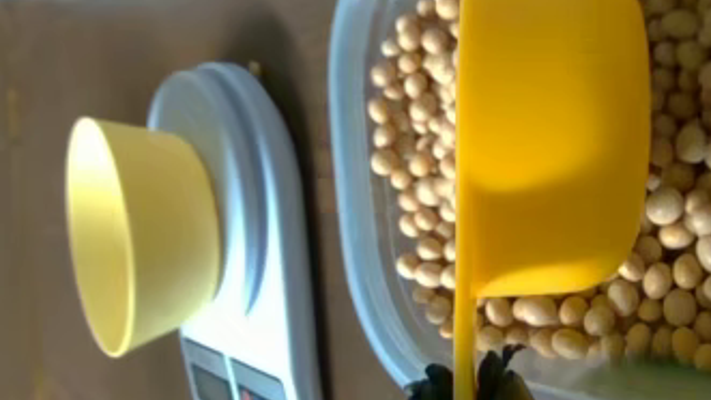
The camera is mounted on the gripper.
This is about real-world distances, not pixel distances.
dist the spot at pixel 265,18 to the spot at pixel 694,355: 11.9 in.
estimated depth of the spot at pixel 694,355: 5.2 in.
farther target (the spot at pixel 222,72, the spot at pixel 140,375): The spot at pixel 140,375.
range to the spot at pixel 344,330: 13.3 in.
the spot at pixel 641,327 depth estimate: 5.6 in.
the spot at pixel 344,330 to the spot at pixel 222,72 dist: 5.8 in.
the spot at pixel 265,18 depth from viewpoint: 14.9 in.
